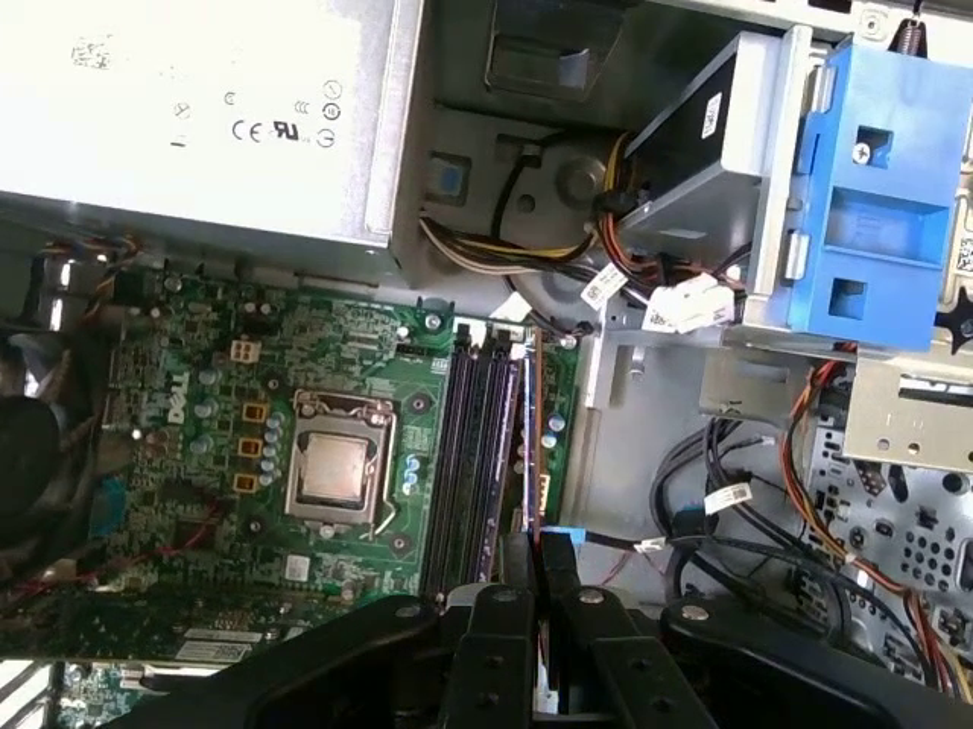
How wide is the processor socket, so I know how far to open the claw, in cm? Just the number. 4.9
Could you estimate how far the processor socket is from the camera, in cm? Just the number. 31.1
